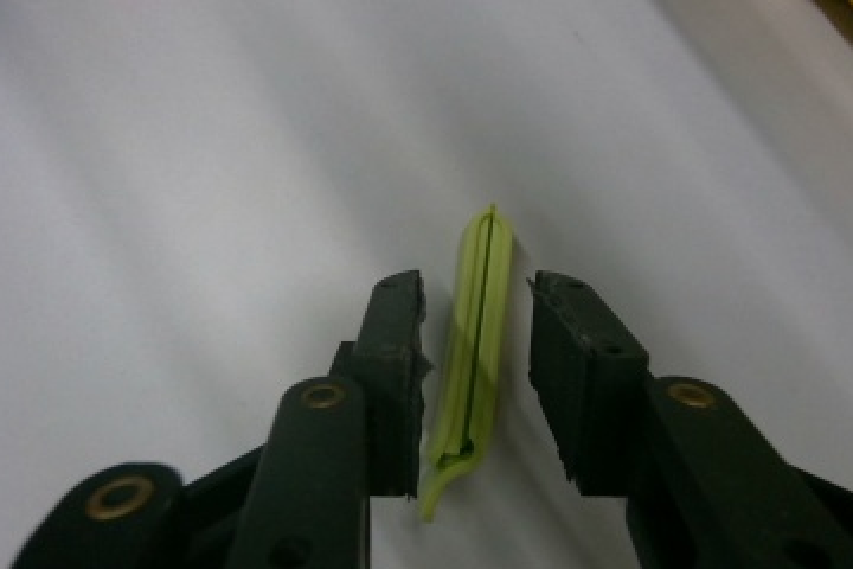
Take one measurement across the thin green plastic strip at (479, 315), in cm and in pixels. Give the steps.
True size ≈ 5.6 cm
Opposite edges: (453, 476), (497, 214)
Size in the image = √((497 − 453)² + (476 − 214)²) = 266 px
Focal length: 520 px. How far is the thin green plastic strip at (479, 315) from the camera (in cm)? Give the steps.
Distance from the camera = focal length × true size / size in the image = 520 × 5.6 / 266 = 10.9 cm
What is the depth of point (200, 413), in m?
0.112
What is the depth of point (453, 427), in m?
0.105
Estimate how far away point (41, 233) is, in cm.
11.8
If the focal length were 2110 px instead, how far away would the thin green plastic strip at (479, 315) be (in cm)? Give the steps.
Distance from the camera = focal length × true size / size in the image = 2110 × 5.6 / 266 = 44.4 cm
